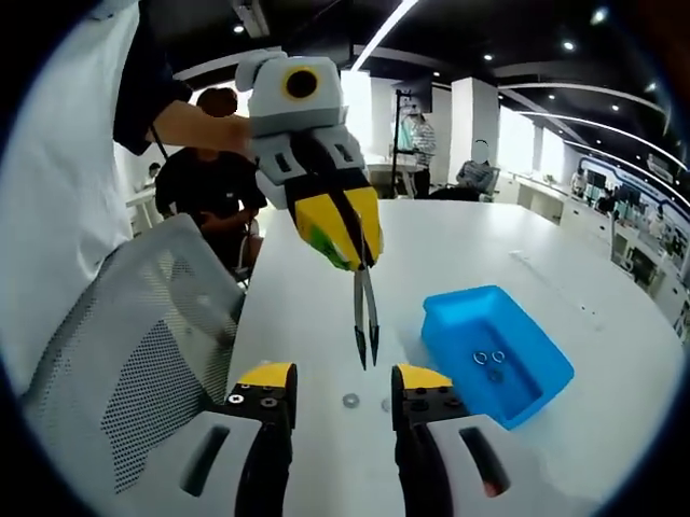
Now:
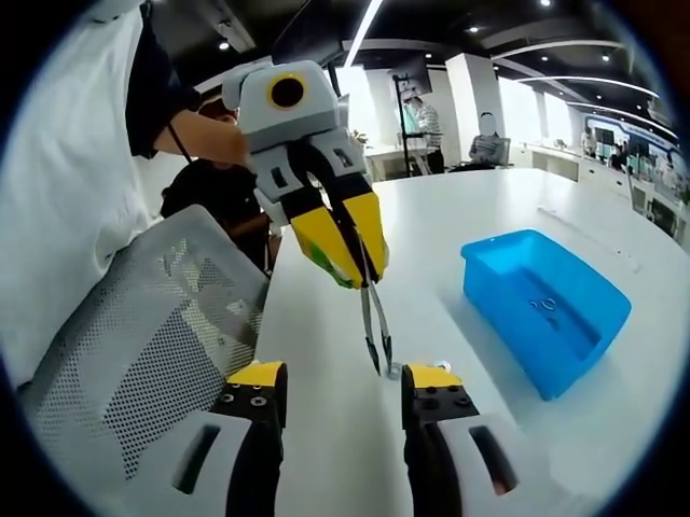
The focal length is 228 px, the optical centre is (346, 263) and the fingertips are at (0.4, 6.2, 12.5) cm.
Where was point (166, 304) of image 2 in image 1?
[152, 312]
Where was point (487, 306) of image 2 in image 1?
[439, 355]
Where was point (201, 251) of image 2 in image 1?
[182, 259]
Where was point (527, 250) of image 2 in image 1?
[488, 304]
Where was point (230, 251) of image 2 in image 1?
[208, 260]
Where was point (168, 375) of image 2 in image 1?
[153, 384]
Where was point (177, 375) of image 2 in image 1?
[161, 384]
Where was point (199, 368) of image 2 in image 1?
[180, 378]
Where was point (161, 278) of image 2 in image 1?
[147, 286]
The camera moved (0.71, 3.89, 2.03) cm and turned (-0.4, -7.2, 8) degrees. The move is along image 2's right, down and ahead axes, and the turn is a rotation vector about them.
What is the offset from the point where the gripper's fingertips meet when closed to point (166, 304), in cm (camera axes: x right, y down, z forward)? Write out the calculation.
In image 1: (152, 312)
Lens distortion: too large to triangulate
Estimated depth: about 17.9 cm
Right of the camera: about -18.5 cm
Down from the camera: about 4.2 cm
Offset = (right, down, depth) - fingertips = (-18.5, 4.2, 17.9) - (0.4, 6.2, 12.5) = (-18.9, -2.0, 5.4) cm
Between the fingers? no
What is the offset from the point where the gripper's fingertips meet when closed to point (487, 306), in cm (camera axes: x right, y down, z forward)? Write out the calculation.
In image 1: (439, 355)
Lens distortion: too large to triangulate
Estimated depth: about 17.7 cm
Right of the camera: about 12.9 cm
Down from the camera: about 3.9 cm
Offset = (right, down, depth) - fingertips = (12.9, 3.9, 17.7) - (0.4, 6.2, 12.5) = (12.5, -2.3, 5.2) cm
Between the fingers? no
